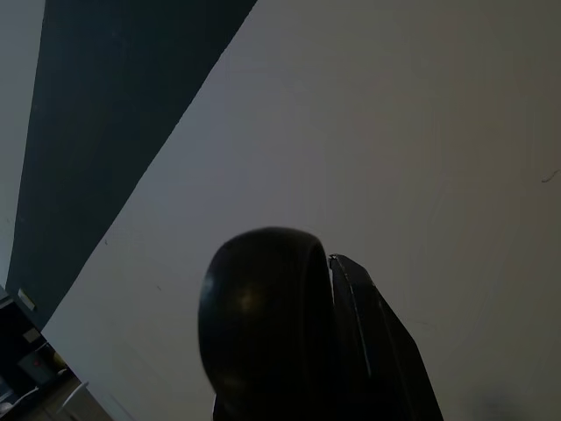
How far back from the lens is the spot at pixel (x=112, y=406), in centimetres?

90.8 centimetres.

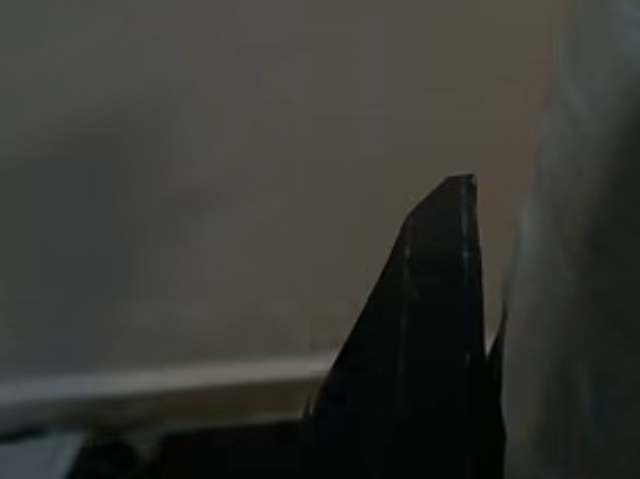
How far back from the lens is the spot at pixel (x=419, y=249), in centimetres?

8.4 centimetres.

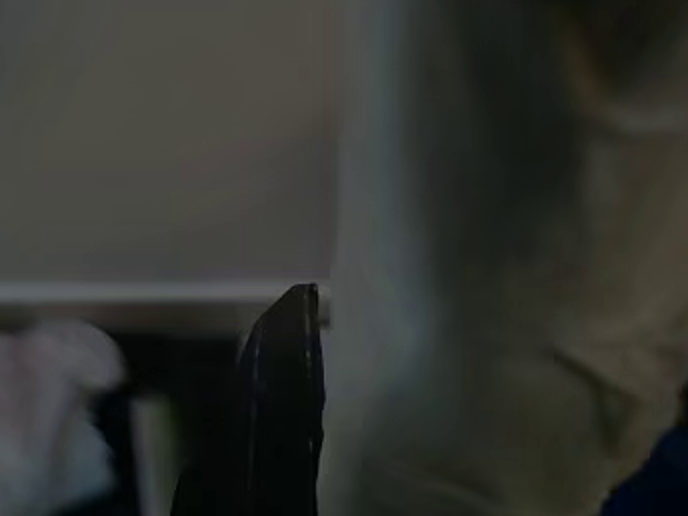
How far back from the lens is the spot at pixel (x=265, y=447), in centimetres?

7.1 centimetres.

